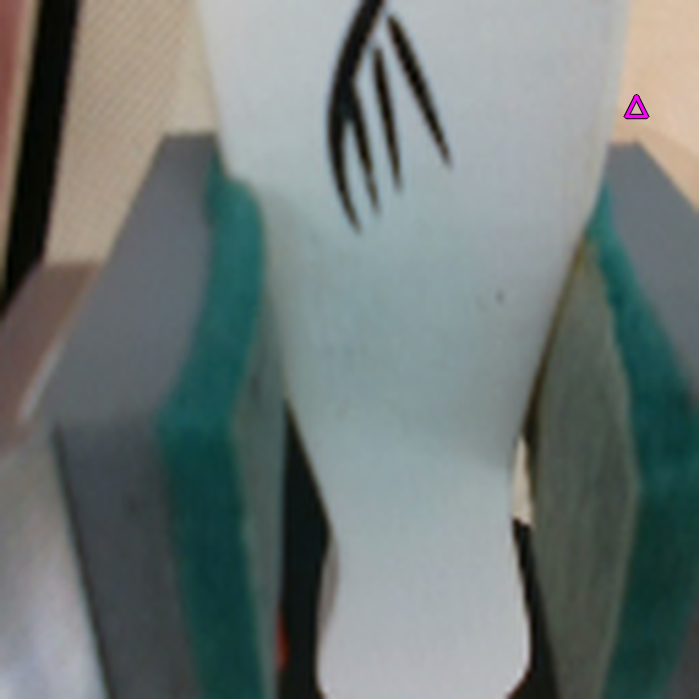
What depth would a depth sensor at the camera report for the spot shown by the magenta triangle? 261 millimeters
